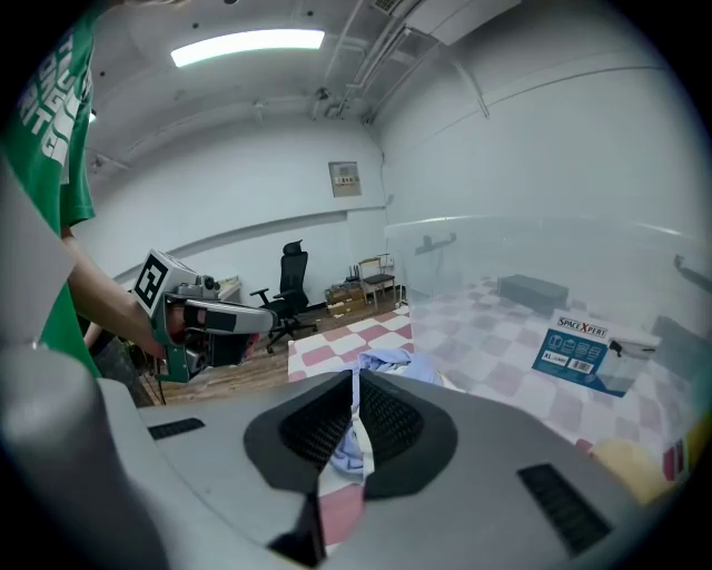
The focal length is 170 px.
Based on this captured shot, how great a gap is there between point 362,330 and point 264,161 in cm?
256.1

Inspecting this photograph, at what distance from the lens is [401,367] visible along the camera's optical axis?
0.258m

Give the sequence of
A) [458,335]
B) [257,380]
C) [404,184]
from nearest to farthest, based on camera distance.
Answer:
[458,335], [257,380], [404,184]

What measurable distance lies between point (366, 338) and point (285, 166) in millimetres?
2520

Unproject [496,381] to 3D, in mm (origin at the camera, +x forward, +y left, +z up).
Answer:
(194, -218, -142)

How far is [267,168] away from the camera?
5.987 ft

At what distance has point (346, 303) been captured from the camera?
2440 millimetres

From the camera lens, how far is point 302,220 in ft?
7.394

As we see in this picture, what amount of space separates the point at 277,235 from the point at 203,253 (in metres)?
1.107

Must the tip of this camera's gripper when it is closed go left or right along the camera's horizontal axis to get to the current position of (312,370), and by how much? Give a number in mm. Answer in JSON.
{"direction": "left", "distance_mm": 98}

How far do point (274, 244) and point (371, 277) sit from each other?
1.480 meters

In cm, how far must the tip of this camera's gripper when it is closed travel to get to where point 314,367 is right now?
32.4

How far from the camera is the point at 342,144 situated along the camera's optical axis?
2.066 m

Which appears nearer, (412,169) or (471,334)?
(471,334)

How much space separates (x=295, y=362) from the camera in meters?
0.411

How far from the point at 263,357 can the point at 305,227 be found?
179.1cm

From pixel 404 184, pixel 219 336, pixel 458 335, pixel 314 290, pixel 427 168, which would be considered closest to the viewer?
pixel 219 336

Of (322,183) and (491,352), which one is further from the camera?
(322,183)

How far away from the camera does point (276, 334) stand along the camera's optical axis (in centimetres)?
201.6

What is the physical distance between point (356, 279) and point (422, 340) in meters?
2.374

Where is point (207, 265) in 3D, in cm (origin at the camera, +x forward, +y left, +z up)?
(189.7, 207.4, 33.5)

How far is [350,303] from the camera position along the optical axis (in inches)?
96.43

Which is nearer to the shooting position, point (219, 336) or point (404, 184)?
point (219, 336)

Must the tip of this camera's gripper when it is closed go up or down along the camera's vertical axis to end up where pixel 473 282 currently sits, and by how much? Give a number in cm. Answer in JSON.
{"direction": "up", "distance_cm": 6.2}

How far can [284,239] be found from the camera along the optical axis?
7.315 ft

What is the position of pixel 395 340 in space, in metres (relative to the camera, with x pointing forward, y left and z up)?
(0.449, -0.112, -0.141)

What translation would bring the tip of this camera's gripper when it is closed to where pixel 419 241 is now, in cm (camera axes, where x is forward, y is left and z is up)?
(11.1, -9.6, 11.9)
